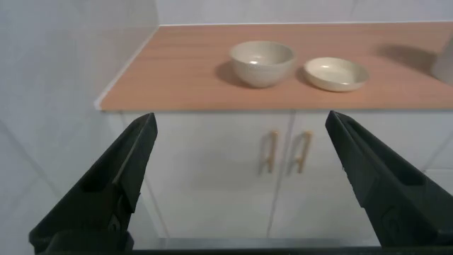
Input: Should the handle go left or right if it is to be horizontally centred in this photo?
Output: left
Input: Would you say the bowl at (263,59) is narrower than 0.06 metres? Reply YES or NO.
Output: NO
Input: On the screen, which way vertically is the handle from the bowl at (263,59)? Up or down?
Output: down
